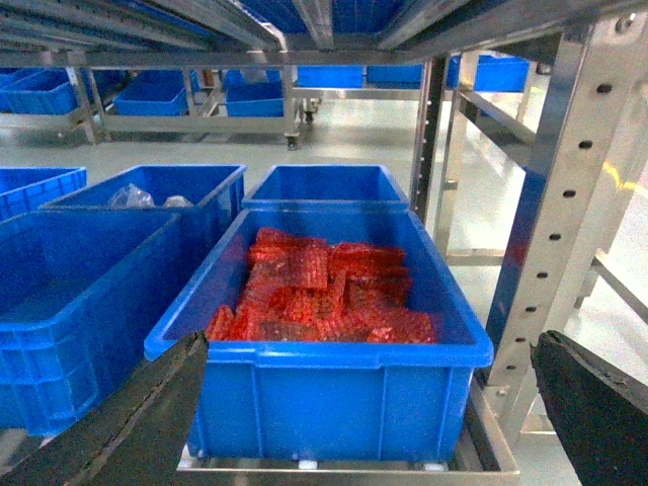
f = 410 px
From where the picture was taken, the large blue plastic bin near x=277, y=400 is about 41.7 centimeters away.
In the plane at right angles to the fingers, the tool must move to align with the large blue plastic bin near x=277, y=400 by 6.7 centimeters to the left and 27.1 centimeters down.
